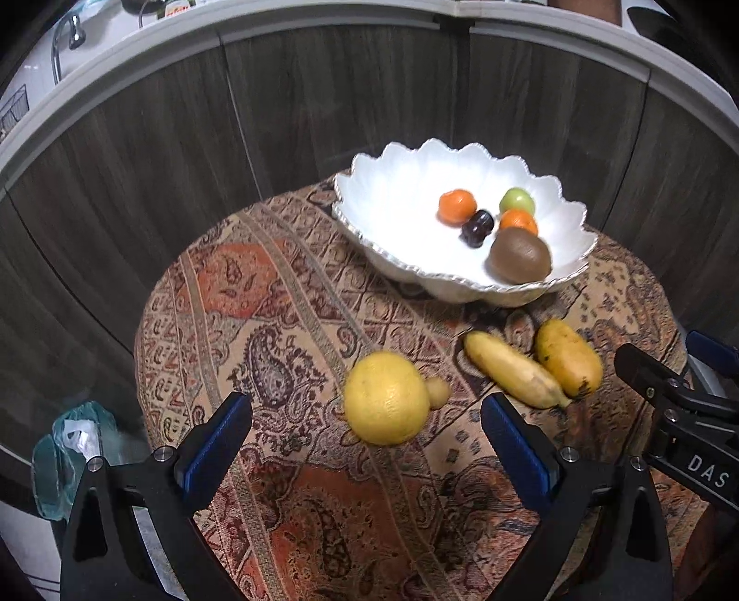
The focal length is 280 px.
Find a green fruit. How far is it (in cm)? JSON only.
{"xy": [517, 197], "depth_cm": 28.0}
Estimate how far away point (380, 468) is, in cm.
17.2
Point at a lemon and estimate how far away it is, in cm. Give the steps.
Location: (386, 393)
Endpoints: (346, 416), (424, 381)
Apparent span = √((424 − 346)² + (416 − 381)²) = 85 px
Actual span ≈ 5.1 cm
Distance from the camera = focal length × actual span / apparent span = 280 × 5.1 / 85 = 16.8 cm
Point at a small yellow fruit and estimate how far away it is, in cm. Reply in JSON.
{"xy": [568, 358], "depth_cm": 17.6}
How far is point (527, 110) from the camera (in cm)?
34.4
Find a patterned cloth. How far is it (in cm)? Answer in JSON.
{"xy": [270, 307], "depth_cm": 26.2}
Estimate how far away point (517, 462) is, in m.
0.074
